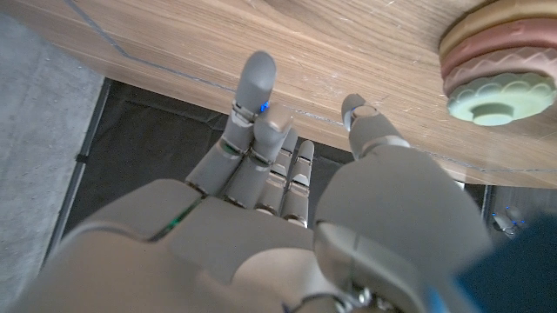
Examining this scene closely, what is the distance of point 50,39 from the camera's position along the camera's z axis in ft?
1.52

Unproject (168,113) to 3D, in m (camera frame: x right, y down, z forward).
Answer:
(-0.401, -0.164, 0.689)

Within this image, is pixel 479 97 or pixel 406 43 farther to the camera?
pixel 406 43

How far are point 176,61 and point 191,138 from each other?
0.32 metres

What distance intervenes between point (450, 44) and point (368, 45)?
0.08 m

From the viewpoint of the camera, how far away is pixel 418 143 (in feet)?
1.67

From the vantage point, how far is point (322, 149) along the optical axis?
31.01 inches

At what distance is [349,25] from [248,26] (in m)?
0.13

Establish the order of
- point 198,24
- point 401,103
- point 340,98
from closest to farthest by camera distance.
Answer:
1. point 198,24
2. point 401,103
3. point 340,98

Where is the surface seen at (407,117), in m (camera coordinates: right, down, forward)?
(0.254, -0.085, 0.391)

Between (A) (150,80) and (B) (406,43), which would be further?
(A) (150,80)

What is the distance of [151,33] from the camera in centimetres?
33.1

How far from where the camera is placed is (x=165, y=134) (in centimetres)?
68.5

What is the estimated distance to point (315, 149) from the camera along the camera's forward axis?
783mm

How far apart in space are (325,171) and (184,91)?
0.56m

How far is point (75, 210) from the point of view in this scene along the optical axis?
65.7 centimetres

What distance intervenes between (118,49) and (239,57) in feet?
1.01

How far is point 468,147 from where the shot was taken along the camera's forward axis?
455 mm

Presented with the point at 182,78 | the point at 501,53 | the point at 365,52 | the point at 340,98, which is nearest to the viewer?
the point at 501,53

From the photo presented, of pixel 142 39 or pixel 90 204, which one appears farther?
pixel 90 204

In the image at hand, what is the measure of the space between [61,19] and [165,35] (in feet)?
0.74

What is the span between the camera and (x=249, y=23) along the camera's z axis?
251 millimetres

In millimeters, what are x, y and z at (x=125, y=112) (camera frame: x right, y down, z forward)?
(-546, -165, 682)
